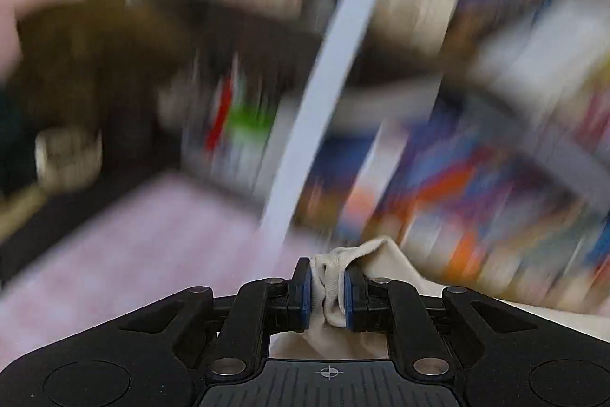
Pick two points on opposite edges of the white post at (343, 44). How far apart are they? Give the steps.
Actual size ≈ 4.1 cm
Opposite edges: (325, 37), (357, 50)
Size in the image = sqrt((357 - 325)^2 + (50 - 37)^2) = 35 px
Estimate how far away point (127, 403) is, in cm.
4.4
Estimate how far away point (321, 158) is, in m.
0.544
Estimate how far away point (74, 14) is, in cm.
32.7
